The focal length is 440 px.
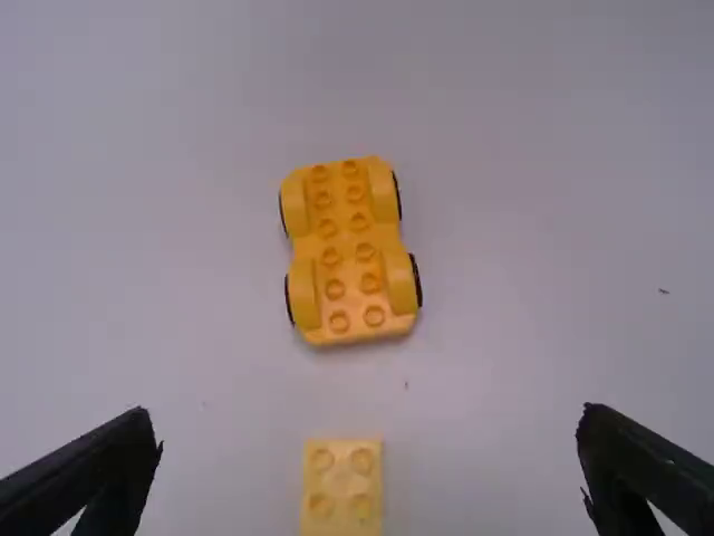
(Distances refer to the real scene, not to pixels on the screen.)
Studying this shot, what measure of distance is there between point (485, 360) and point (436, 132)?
13.6cm

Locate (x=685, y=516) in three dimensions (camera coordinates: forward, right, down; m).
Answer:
(0.064, 0.047, 0.036)

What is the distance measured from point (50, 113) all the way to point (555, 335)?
340 millimetres

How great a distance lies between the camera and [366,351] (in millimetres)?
210

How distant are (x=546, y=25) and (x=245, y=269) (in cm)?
25.1

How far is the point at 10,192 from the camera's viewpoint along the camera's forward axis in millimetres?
264

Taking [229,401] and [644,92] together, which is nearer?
[229,401]

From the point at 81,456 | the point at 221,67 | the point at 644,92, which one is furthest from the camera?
the point at 221,67

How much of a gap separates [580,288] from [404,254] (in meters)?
0.093

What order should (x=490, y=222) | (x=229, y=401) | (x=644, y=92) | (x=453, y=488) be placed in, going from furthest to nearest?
(x=644, y=92) → (x=490, y=222) → (x=229, y=401) → (x=453, y=488)

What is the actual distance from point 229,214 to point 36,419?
0.450ft

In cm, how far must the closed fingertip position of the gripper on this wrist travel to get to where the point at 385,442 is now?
10.7

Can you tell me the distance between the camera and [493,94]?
26.7 centimetres

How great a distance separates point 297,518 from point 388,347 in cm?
8.3

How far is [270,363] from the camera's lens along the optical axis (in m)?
0.211

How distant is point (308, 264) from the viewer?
200 millimetres

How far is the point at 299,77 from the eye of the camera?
11.16 inches

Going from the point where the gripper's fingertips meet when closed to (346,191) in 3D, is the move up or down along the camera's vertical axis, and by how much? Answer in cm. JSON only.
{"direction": "up", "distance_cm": 7.5}

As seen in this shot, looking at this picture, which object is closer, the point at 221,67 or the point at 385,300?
the point at 385,300

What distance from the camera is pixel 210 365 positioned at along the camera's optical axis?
0.213 metres

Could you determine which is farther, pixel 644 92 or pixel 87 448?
pixel 644 92

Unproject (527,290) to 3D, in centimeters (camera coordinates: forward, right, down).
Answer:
(21.6, 8.0, 0.9)

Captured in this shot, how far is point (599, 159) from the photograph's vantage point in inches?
9.58

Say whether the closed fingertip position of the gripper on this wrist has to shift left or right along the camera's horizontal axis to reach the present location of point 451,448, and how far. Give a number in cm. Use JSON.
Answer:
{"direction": "right", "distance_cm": 3.7}

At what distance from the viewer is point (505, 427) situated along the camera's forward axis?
0.630 ft

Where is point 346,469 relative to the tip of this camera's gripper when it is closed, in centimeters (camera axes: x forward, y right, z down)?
(8.2, -0.9, 4.6)

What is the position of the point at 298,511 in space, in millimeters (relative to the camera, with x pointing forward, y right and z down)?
(185, -29, 102)
